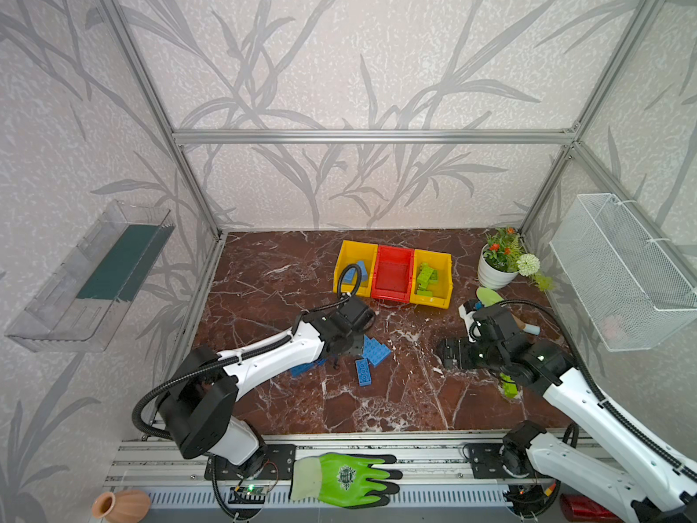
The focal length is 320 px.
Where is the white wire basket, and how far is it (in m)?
(629, 306), 0.776 m
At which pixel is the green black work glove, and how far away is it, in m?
(351, 481), 0.710 m
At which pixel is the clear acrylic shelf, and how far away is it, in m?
(76, 310), 0.648 m
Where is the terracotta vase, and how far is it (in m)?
(119, 506), 0.614 m
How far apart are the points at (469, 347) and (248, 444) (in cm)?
48.0
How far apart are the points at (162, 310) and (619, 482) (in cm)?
109.1
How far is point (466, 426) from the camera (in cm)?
80.3
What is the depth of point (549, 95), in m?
0.89
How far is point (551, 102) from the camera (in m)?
0.91
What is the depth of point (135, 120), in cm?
83.4
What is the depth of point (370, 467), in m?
0.74
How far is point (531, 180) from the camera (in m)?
1.11
